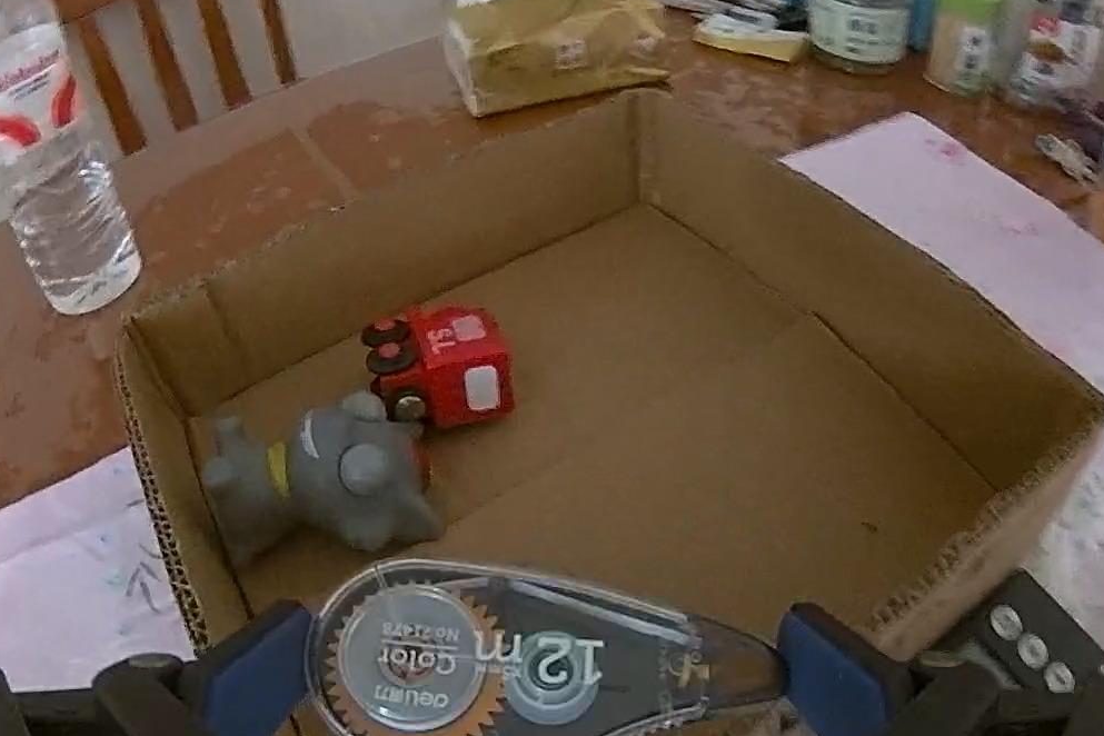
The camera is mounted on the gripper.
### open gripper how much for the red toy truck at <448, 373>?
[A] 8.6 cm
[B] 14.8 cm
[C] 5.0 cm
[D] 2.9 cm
C

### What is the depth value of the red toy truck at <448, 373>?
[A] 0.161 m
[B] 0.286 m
B

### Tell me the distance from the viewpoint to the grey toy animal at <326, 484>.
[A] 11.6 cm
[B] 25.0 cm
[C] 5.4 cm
B

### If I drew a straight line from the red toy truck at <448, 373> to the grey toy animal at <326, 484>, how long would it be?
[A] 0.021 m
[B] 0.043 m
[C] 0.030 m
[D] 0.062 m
D

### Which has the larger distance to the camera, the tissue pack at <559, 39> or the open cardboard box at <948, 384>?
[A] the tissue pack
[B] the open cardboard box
A

